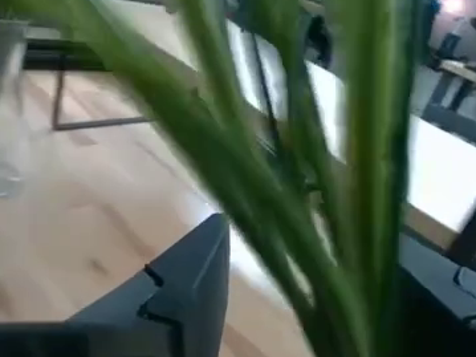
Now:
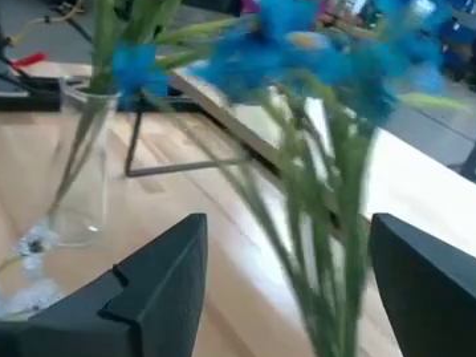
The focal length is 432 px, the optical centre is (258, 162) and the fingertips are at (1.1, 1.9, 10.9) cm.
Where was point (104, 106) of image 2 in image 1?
[10, 34]
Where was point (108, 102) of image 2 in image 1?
[15, 29]
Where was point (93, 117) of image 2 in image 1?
out of view
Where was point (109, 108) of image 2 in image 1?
[17, 36]
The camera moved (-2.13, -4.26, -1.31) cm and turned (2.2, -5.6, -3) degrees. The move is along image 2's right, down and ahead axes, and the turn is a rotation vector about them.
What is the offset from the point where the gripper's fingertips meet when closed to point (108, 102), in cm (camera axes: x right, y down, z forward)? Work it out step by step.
Match in image 1: (15, 29)
Lens distortion: small
Corrected for the turn = (15, 29) rotated by (-2.2, 5.6, 3) degrees = (76, 42)
Shift in y = 42 - 102 = -60 px
Pixels from centre = 42 - 162 = -120 px
Depth = (focal length × move down - pixels from centre × move ahead) / shift = (432 × (-4.26) - (-120) × (-1.31)) / (-60) = (-1840.32 - 157.2) / (-60) = -1997.52 / (-60) = 33.3 cm
Right of the camera = (x - centre x) × depth / focal length = (108 - 258) × 33.3 / 432 = -11.6 cm
Down from the camera = (y - centre y) × depth / focal length = (102 - 162) × 33.3 / 432 = -4.6 cm
From the fingertips = (right, down, depth) - fingertips = (-11.6, -4.6, 33.3) - (1.1, 1.9, 10.9) = (-12.7, -6.5, 22.4) cm
Between the fingers? no
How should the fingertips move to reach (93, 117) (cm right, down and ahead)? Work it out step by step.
Match in image 1: out of view, so can't triangulate
Estimated depth ≈ 32.5 cm
Right of the camera = (x - centre x) × depth / focal length = (93 - 258) × 32.5 / 432 = -12.4 cm
Down from the camera = (y - centre y) × depth / focal length = (117 - 162) × 32.5 / 432 = -3.4 cm
From the fingertips = (right, down, depth) - fingertips = (-12.4, -3.4, 32.5) - (1.1, 1.9, 10.9) = (-13.5, -5.3, 21.6) cm
Between the fingers? no
